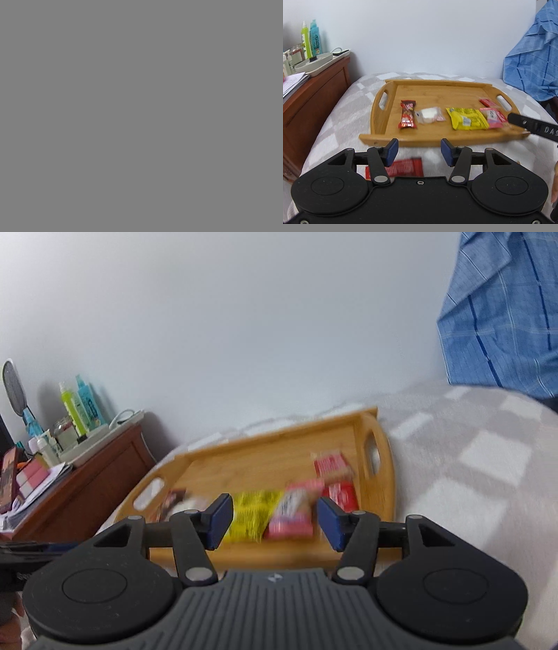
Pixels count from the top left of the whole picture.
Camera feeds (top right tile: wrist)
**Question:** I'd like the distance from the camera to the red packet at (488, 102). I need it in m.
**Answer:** It's about 0.337 m away.

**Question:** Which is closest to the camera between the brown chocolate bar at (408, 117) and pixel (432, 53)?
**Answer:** the brown chocolate bar at (408, 117)

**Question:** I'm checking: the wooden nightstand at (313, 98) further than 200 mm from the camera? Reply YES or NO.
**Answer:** YES

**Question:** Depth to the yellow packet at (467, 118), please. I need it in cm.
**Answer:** Somewhere near 26.5 cm.

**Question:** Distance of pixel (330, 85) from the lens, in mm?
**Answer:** It's about 379 mm away.

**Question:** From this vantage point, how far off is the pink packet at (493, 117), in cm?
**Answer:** Estimated at 26.7 cm.

